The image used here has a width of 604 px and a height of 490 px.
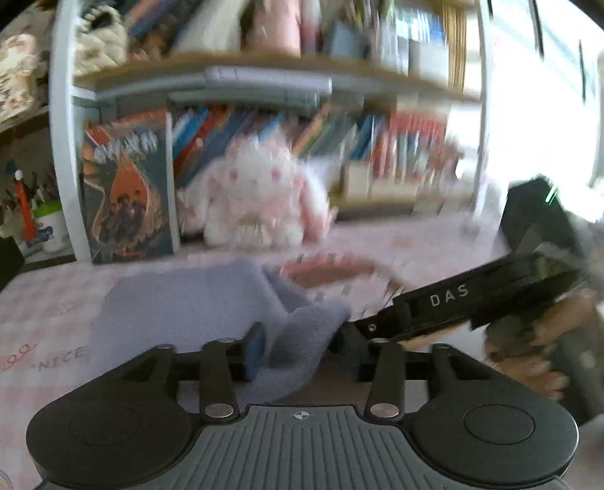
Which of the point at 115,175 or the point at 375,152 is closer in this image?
the point at 115,175

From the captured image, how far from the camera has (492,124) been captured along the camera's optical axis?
1.848 ft

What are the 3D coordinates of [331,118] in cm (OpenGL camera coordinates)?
(6.2, 30.4, -55.1)

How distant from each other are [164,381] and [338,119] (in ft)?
1.992

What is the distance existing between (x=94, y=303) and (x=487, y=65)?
95.8 cm

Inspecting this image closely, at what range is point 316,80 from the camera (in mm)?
407

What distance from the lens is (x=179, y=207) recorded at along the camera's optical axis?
16.97 inches

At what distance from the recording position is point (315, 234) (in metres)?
0.456

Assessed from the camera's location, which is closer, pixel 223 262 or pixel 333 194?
pixel 223 262

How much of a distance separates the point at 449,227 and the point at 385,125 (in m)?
0.275

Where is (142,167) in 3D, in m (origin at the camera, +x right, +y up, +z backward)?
(-0.243, 0.142, -0.365)

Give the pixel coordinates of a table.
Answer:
(45, 301)

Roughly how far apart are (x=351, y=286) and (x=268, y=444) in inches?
11.98

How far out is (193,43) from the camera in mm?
326

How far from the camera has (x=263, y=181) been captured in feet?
1.303

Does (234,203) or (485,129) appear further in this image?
(485,129)

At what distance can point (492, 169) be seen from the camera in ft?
2.115

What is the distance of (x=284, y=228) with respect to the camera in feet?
1.402
